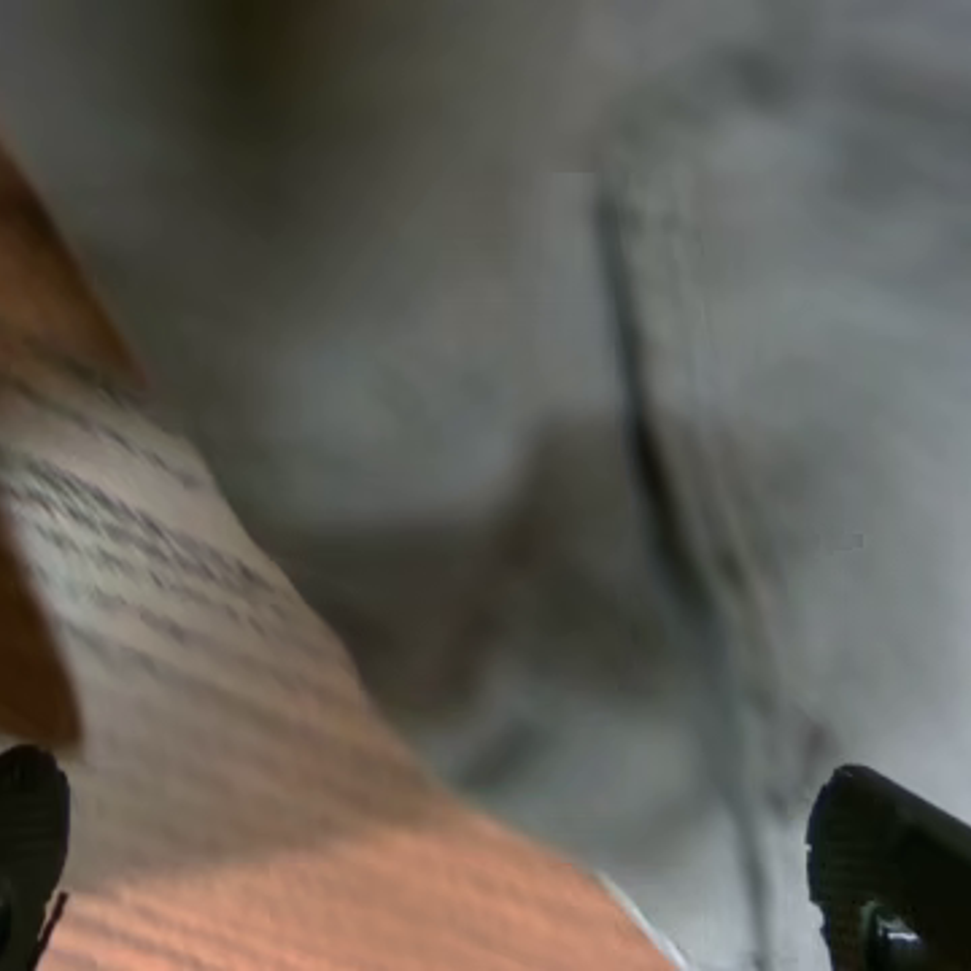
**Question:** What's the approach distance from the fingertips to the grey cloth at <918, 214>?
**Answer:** Something like 3.1 cm.

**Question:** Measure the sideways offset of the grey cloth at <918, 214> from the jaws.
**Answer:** About 5.4 cm to the right, I think.

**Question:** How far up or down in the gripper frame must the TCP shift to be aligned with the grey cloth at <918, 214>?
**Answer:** Target offset 5.7 cm up.

